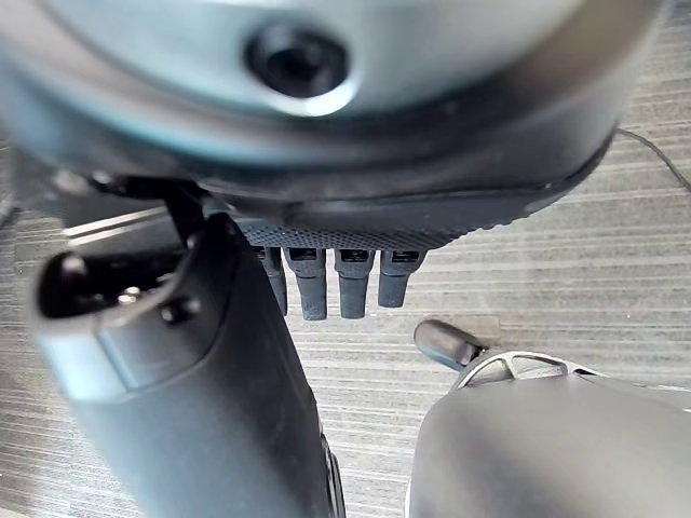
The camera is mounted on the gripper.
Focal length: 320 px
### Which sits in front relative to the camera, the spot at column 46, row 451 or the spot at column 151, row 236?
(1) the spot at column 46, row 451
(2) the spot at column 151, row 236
2

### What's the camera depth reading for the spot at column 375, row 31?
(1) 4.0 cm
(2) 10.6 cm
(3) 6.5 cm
1

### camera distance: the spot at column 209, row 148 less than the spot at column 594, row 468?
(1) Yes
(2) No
1

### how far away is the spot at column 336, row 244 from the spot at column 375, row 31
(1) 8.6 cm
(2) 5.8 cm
2

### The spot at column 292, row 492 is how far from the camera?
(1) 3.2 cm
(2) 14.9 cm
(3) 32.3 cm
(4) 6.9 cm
4

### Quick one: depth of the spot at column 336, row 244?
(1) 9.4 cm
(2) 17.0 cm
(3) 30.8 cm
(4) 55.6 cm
1

